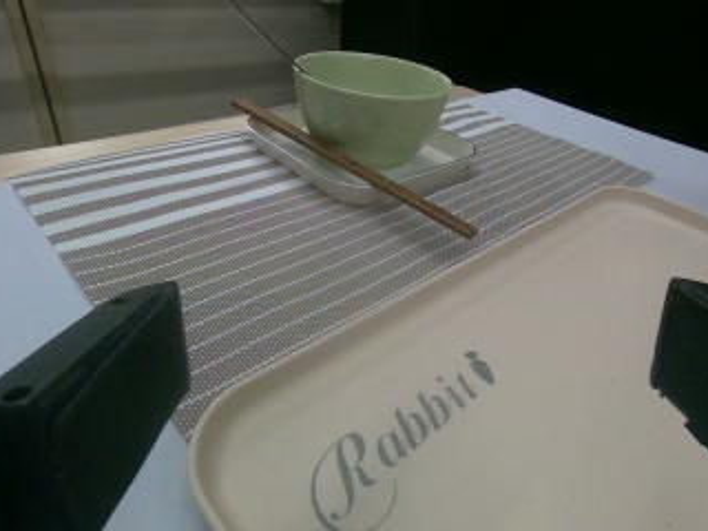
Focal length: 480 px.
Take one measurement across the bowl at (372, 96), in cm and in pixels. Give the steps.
Real span ≈ 10.5 cm
Opposite edges: (295, 77), (433, 129)
Apparent span = sqrt((433 - 295)^2 + (129 - 77)^2) = 147 px
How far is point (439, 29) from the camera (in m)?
1.431
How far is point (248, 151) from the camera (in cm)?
37.9
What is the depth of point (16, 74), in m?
1.186
